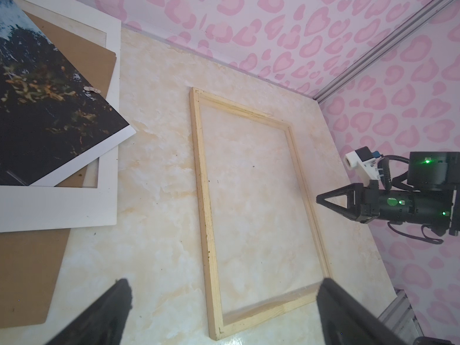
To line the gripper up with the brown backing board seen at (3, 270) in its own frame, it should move 229 mm left and 89 mm down.
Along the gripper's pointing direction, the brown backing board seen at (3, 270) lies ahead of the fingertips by 86 mm.
